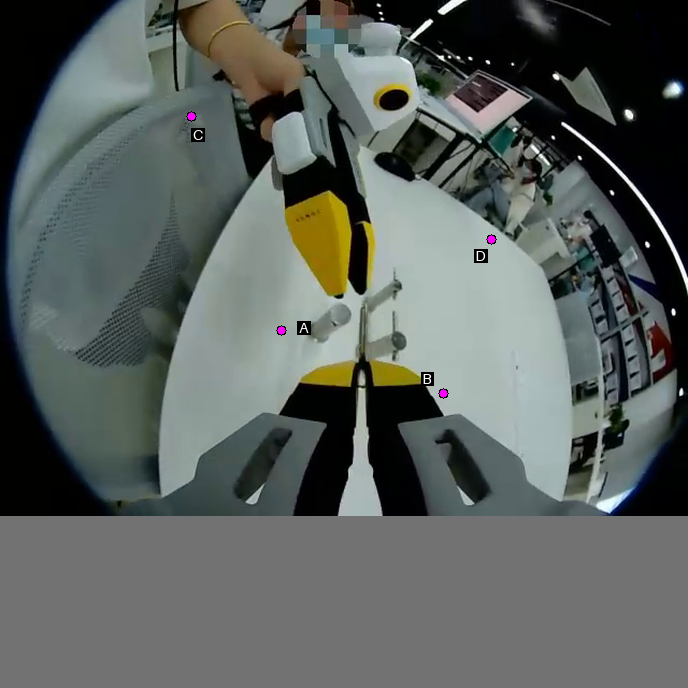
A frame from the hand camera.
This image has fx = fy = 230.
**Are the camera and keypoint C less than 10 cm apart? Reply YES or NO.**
NO

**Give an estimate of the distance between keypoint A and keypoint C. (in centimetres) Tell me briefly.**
Just about 25.2 cm.

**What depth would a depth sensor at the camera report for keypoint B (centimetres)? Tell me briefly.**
About 26.2 cm.

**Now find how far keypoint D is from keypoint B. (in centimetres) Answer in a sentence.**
That's roughly 52.4 cm.

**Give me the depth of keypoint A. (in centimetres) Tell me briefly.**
21.9 cm, roughly.

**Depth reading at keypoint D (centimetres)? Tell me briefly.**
Roughly 61.1 cm.

